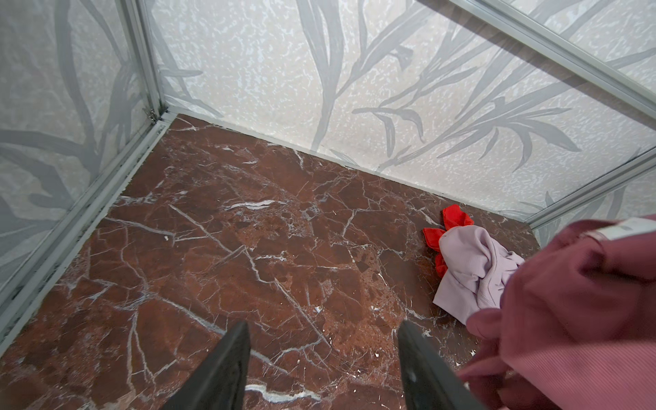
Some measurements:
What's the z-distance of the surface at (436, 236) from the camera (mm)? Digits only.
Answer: 579
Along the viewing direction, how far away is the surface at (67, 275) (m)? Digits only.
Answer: 0.318
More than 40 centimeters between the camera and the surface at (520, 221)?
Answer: Yep.
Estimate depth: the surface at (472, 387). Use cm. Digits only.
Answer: 15.5
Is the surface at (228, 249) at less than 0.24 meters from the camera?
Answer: Nope.
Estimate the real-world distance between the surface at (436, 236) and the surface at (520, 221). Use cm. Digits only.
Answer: 43.8
